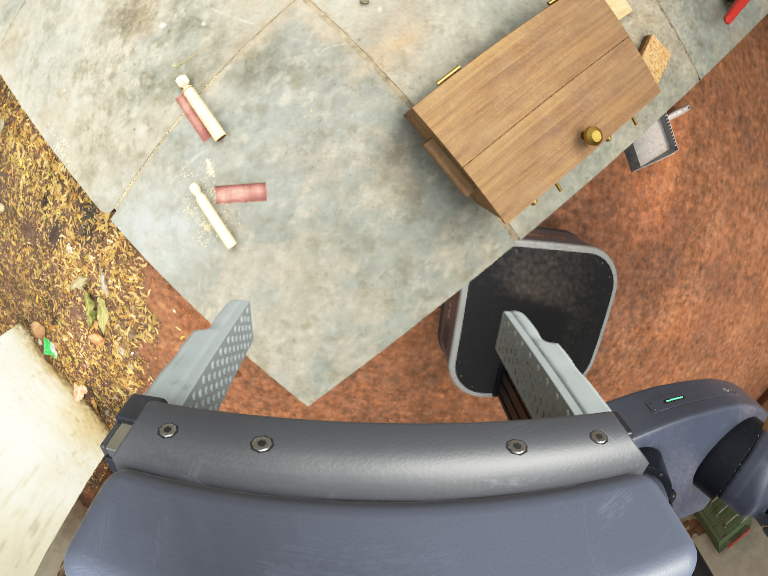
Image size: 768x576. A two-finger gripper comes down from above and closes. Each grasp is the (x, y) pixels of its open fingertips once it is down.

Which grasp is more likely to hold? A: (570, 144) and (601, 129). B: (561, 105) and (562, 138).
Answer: A

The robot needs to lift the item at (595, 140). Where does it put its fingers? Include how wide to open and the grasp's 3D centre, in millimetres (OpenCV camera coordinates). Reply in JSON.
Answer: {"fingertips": [[585, 119], [586, 151]], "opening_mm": 47, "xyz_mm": [288, -217, 452]}

